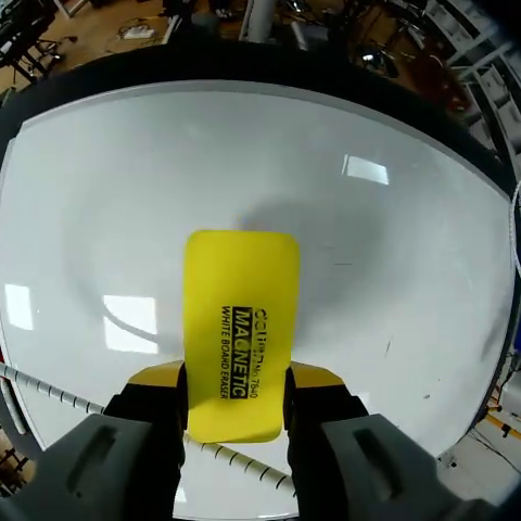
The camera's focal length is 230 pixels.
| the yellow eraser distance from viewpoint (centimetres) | 9 |
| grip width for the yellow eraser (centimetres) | 4 |
